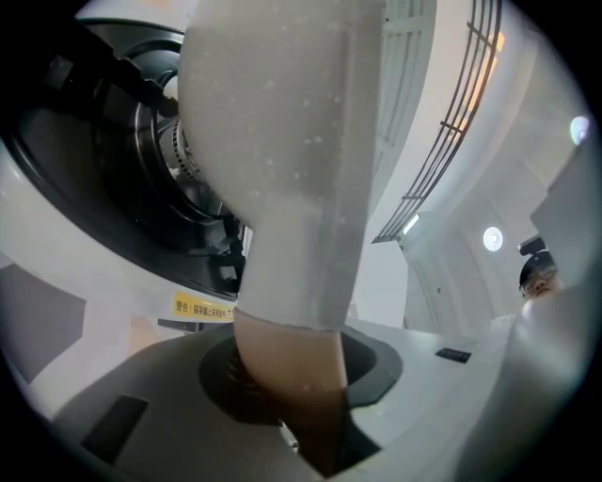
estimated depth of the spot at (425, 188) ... 2.22 m
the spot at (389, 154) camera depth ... 1.78 m
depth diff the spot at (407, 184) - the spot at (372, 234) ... -1.30 m
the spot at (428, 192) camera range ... 2.29 m
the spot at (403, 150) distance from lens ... 1.45 m
